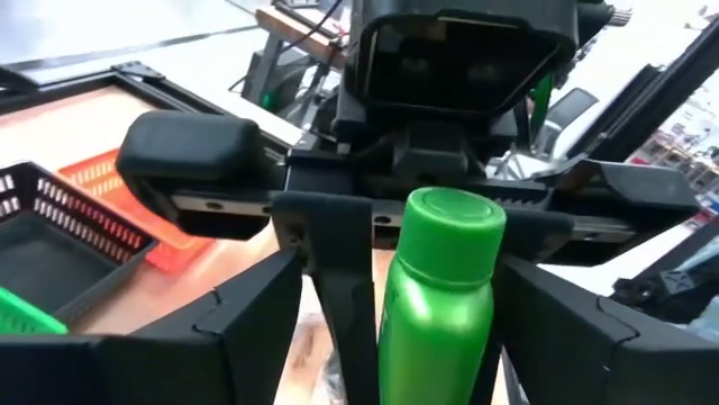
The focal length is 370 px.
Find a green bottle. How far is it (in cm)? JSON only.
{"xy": [438, 314], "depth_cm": 7.2}
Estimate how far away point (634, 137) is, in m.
0.48
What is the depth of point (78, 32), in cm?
249.5
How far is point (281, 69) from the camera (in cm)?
188.5
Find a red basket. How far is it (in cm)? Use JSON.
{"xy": [93, 174], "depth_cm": 39.7}
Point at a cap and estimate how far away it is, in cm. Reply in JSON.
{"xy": [453, 225], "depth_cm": 7.0}
